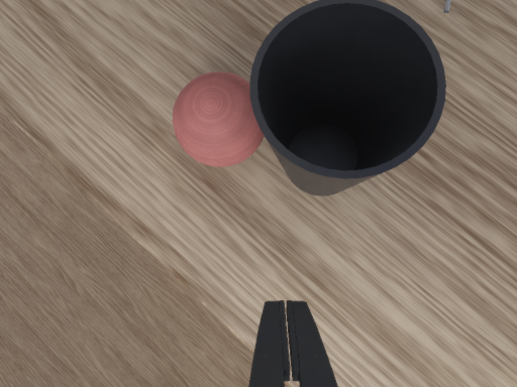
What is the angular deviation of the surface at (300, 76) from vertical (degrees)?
6
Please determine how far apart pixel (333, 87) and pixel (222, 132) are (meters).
0.065
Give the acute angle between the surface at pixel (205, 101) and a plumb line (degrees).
83
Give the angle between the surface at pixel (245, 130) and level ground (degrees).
51
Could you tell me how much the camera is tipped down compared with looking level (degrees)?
80
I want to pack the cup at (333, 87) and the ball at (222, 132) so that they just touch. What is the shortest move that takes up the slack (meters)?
0.009
